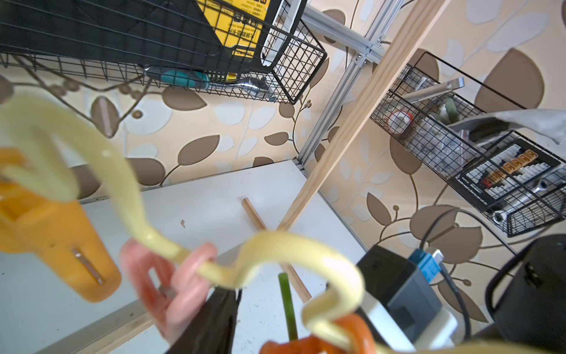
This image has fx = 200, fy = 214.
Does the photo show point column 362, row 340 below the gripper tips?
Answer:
yes
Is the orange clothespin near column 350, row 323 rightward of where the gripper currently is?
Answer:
yes
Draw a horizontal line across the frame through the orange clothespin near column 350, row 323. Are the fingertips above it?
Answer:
yes
